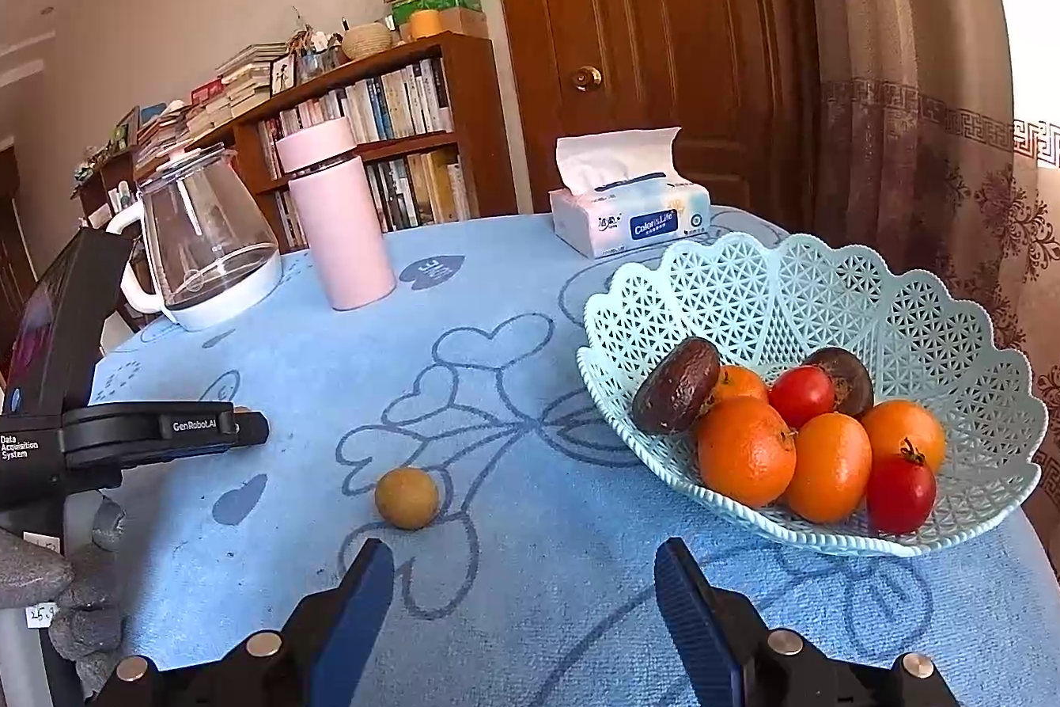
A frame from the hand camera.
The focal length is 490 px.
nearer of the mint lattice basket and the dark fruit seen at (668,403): the dark fruit
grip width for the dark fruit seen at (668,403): 2 cm
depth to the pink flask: 33 cm
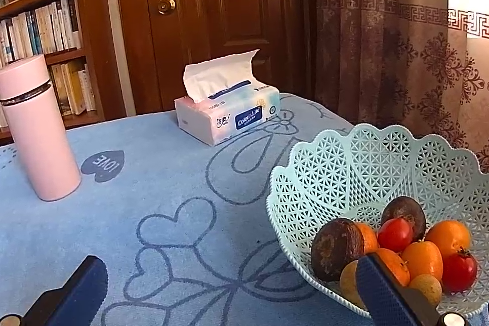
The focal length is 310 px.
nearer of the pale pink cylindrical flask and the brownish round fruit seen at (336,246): the brownish round fruit
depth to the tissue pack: 40 cm
